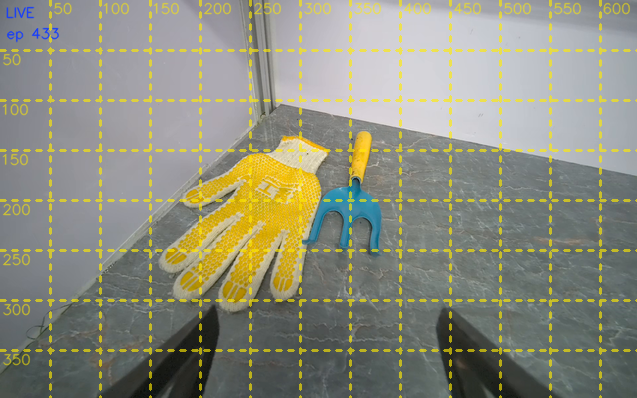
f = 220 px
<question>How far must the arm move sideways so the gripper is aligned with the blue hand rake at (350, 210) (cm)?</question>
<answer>right: 3.4 cm</answer>
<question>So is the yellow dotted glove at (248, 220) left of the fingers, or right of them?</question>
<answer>left</answer>
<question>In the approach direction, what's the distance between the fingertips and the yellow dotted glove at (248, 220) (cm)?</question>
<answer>14.1 cm</answer>
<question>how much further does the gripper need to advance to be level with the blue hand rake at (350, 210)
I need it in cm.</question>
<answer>15.9 cm</answer>
